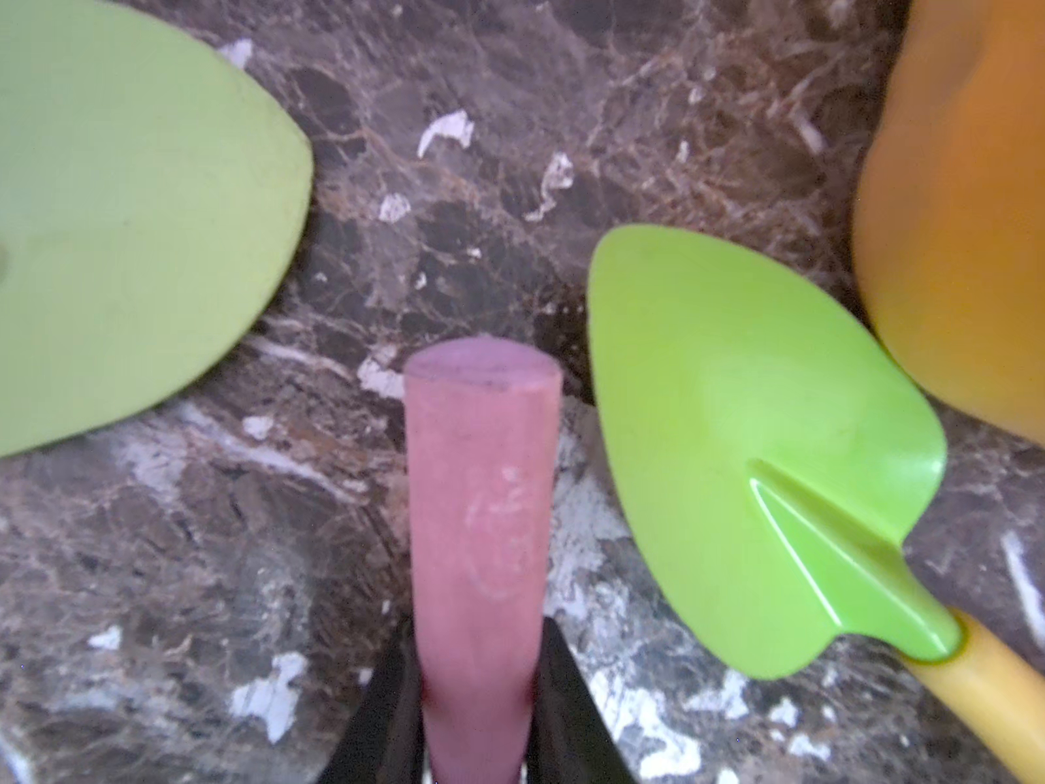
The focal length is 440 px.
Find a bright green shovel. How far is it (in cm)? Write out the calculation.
Location: (747, 442)
Edge pixels: (678, 613), (944, 460)
Size in the image = √((944 − 678)² + (613 − 460)²) = 307 px
Physical size ≈ 6.6 cm
Depth = focal length × physical size / size in the image = 440 × 6.6 / 307 = 9.5 cm
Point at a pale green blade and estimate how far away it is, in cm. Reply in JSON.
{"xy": [35, 236], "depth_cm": 8.2}
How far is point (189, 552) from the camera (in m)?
0.09
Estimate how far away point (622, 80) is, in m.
0.09
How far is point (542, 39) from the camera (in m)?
0.09
